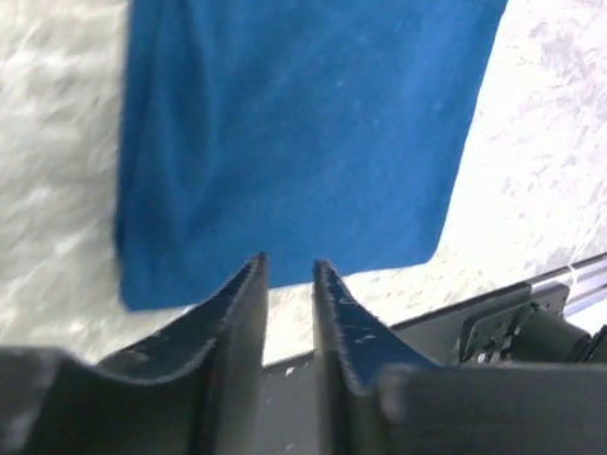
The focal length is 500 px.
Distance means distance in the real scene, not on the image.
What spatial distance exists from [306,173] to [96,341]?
12.8cm

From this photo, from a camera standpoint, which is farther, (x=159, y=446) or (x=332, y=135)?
(x=332, y=135)

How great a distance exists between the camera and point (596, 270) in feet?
2.068

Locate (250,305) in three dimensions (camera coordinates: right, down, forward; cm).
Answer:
(-1.1, 1.7, 10.7)

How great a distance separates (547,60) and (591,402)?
419mm

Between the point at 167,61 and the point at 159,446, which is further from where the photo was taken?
the point at 167,61

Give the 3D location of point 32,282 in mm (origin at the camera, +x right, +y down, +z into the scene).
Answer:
(-109, 22, 201)

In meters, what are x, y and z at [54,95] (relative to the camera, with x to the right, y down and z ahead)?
(-0.092, -0.048, 0.181)

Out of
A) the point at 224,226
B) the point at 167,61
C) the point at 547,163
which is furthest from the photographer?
the point at 547,163

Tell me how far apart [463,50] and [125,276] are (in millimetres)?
231

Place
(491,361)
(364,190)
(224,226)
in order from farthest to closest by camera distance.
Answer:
(491,361)
(364,190)
(224,226)

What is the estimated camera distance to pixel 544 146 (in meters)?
0.429

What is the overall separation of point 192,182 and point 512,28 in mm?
260

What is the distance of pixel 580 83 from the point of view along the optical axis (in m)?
0.432

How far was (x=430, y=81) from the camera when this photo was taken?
0.961ft

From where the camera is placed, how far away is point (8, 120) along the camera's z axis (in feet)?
0.575

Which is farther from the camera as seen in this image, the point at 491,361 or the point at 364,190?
the point at 491,361

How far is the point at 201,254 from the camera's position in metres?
0.232

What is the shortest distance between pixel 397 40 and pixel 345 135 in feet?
0.196

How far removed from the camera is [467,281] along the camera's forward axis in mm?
428

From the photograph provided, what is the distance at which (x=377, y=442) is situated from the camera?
0.032 metres

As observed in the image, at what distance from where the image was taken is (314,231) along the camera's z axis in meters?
0.277

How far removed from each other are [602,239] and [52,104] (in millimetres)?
630
